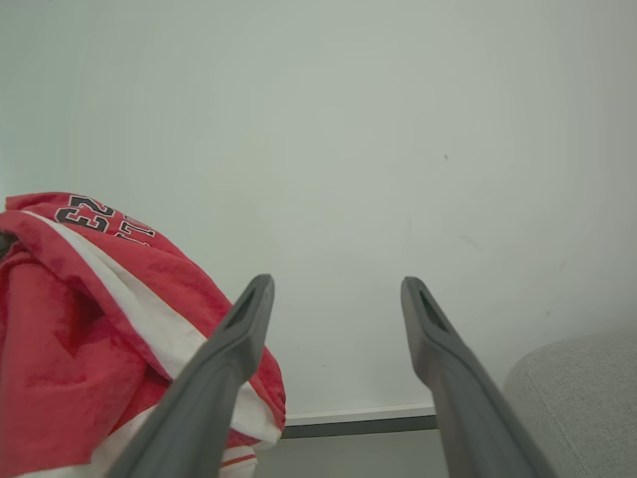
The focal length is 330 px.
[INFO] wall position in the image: (x=383, y=132)
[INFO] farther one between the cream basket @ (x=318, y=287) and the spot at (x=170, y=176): Can't see any cream basket
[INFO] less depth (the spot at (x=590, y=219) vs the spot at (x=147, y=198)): spot at (x=590, y=219)
